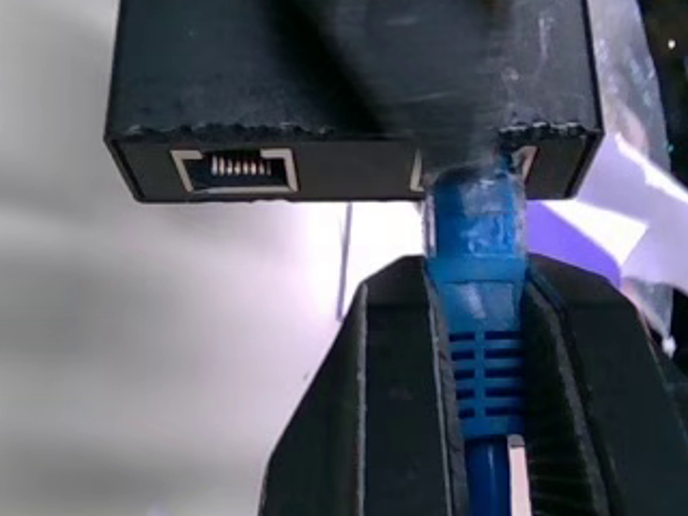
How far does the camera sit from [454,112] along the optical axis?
3.83 inches

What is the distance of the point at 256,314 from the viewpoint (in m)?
0.26

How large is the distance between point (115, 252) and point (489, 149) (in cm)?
13.5

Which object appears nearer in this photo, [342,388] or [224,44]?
[342,388]

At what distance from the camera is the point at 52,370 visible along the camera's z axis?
0.608 feet

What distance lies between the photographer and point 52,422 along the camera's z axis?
181 mm

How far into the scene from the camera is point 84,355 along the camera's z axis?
195mm

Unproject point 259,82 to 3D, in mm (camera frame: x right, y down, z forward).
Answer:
(-10, -20, 97)

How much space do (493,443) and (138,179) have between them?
0.06 m

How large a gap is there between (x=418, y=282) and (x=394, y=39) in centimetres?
2.6

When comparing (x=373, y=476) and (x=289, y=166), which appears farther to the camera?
(x=289, y=166)

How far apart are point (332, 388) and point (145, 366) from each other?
0.475 ft

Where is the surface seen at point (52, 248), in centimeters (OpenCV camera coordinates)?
(-6.8, -0.2, 19.7)

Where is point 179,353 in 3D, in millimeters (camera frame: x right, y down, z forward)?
(-43, 25, 222)

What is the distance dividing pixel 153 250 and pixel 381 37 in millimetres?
149

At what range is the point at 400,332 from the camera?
79 millimetres

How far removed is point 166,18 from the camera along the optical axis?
101mm

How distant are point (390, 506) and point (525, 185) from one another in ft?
0.17

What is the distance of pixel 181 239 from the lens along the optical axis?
0.778 ft

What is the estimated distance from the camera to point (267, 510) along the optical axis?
0.07 meters

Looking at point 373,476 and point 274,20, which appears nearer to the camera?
point 373,476
